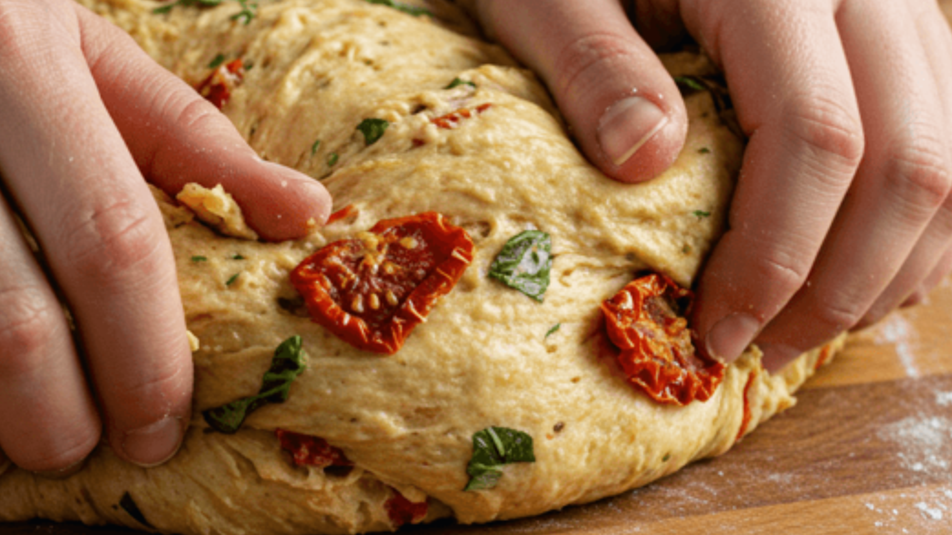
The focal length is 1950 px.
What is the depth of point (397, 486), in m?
0.415
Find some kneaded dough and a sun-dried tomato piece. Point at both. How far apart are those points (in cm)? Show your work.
Kneaded dough: pixel (253, 287), depth ≈ 41.0 cm
Sun-dried tomato piece: pixel (382, 278), depth ≈ 41.5 cm
Difference across the image ≈ 2.8 cm
Depth difference = 41.5 - 41.0 = 0.5 cm
Straight-line distance = √(difference across the image² + depth difference²) = √(2.8² + 0.5²) = 2.8 cm
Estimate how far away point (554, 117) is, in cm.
44.8
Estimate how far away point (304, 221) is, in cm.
40.9
